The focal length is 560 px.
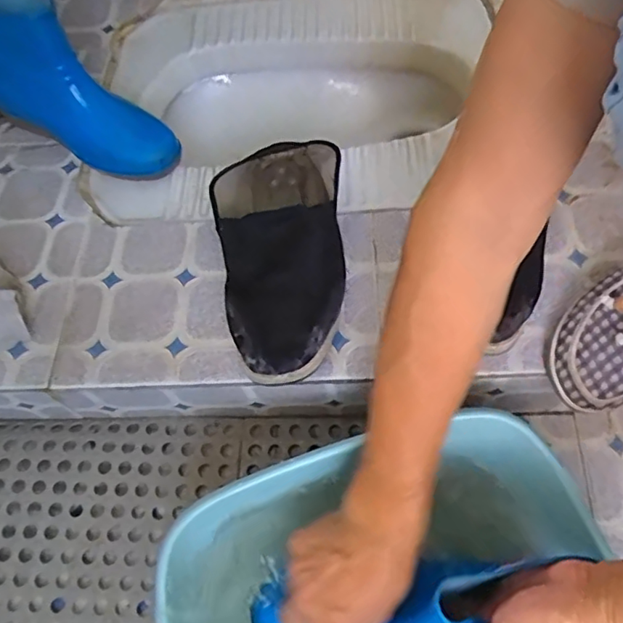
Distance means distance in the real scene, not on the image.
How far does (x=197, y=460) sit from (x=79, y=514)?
122 millimetres

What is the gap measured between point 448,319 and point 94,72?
628 mm

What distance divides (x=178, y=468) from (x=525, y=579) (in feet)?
1.11

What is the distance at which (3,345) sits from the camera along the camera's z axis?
542 mm

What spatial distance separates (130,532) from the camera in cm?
54.8

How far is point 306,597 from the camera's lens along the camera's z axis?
0.40 m

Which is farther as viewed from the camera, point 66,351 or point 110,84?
point 110,84

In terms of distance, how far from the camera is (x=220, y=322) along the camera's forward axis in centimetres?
53.3

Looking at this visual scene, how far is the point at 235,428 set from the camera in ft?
1.93

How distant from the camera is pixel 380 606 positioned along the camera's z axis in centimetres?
39.2

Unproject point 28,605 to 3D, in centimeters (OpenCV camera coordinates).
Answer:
(-25.9, 26.9, 53.0)

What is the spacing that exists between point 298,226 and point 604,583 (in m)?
0.34

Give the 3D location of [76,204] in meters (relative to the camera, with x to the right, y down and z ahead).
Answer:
(-0.264, -0.121, 0.634)

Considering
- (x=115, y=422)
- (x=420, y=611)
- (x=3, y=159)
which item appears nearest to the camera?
(x=420, y=611)

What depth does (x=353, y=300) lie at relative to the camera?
0.53 m

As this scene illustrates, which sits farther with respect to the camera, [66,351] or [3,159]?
[3,159]

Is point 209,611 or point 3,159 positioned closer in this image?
point 209,611

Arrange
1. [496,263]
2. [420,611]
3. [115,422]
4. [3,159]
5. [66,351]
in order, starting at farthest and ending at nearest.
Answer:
[3,159], [115,422], [66,351], [420,611], [496,263]

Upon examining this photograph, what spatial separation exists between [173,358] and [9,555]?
248mm

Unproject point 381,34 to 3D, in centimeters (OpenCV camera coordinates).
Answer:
(9.0, -35.5, 70.8)

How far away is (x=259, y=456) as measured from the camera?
22.56 inches

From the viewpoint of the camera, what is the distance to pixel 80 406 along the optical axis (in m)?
0.57
